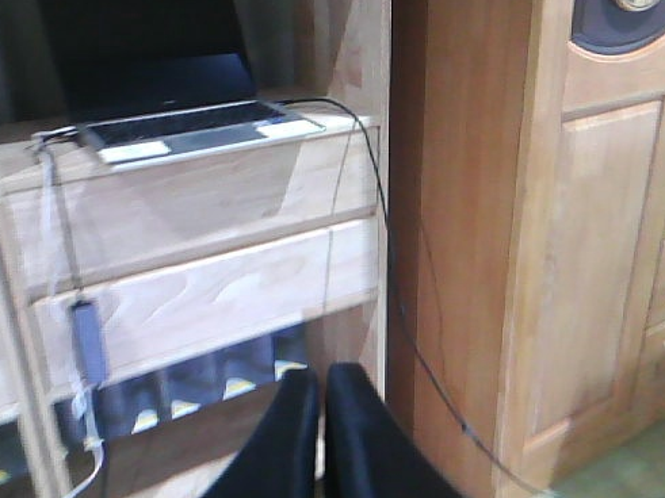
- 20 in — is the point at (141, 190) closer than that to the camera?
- no
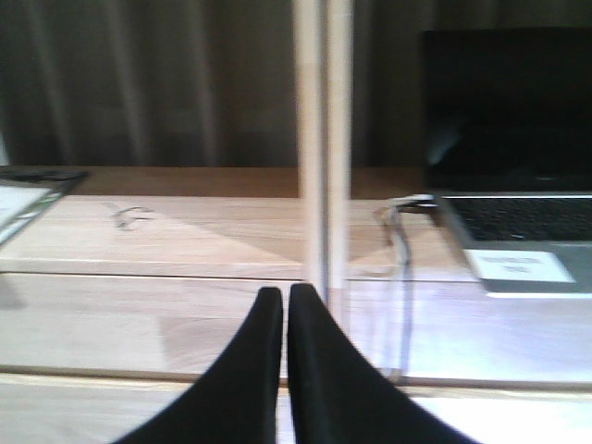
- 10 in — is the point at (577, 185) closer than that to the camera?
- no
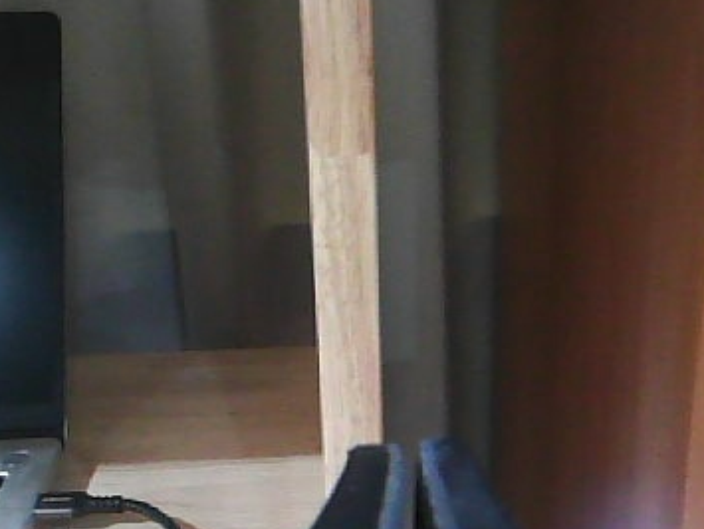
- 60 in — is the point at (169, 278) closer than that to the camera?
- yes
